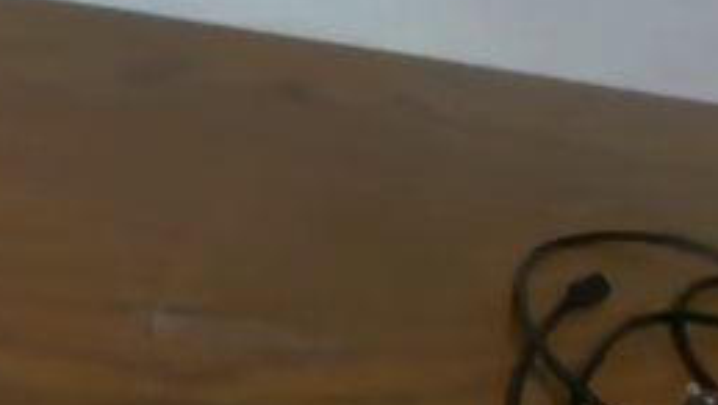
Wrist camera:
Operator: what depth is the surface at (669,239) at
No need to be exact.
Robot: Depth: 504 mm.
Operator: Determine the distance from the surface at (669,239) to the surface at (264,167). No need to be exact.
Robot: My estimate is 214 mm.
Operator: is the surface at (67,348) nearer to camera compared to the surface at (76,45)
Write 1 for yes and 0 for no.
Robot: 1
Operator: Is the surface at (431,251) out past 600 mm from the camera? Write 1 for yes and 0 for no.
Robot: 0
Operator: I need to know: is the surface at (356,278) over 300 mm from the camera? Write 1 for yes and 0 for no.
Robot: 1
